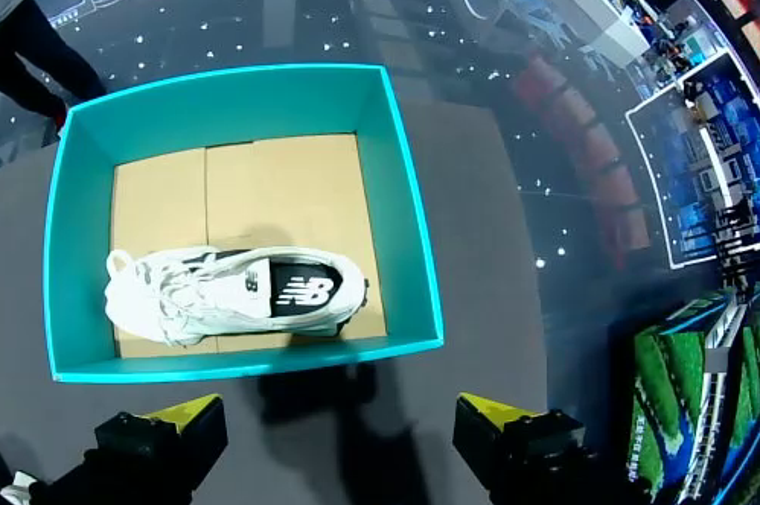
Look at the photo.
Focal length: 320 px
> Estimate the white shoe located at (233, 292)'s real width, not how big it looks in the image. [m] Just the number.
0.079
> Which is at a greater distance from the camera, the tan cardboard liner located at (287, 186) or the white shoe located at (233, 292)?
tan cardboard liner
